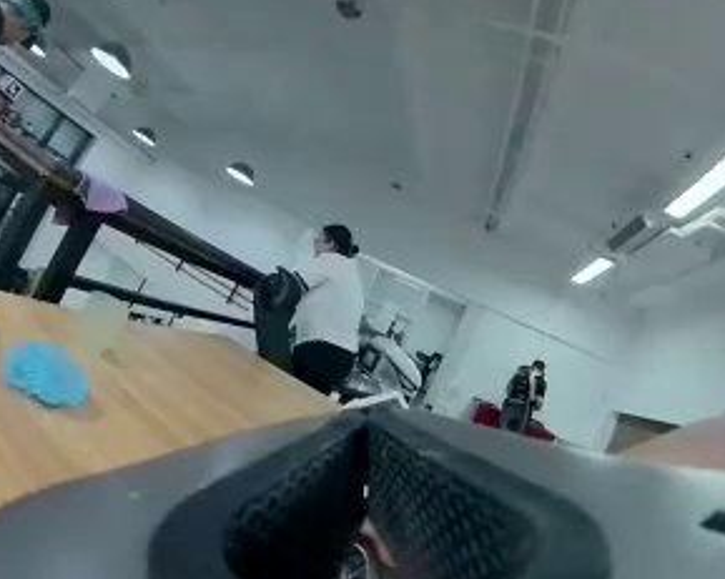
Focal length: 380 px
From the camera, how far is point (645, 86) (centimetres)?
215.0 cm from the camera.
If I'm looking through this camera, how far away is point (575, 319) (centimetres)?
Somewhere near 542.7 cm.
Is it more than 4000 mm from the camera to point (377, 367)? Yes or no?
No
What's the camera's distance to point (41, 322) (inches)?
About 22.0 in from the camera.
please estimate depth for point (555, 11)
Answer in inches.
I'd say 77.1 in.
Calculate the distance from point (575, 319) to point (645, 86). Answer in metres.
Around 3.989 m.
